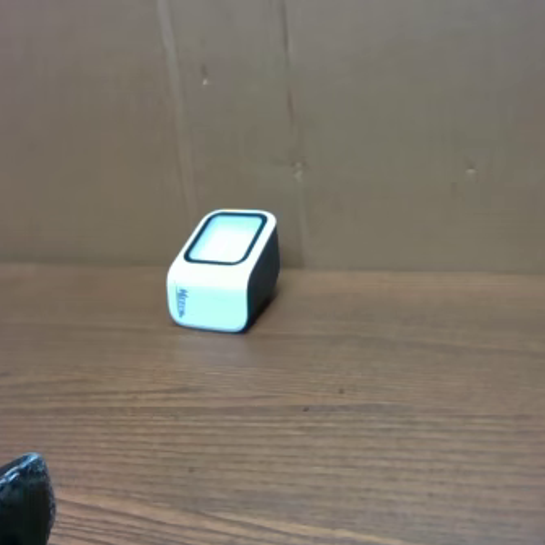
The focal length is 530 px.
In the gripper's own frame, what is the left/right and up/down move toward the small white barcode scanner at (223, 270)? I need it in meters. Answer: left 0.081 / down 0.125
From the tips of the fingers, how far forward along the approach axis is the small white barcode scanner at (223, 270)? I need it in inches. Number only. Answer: 15.8
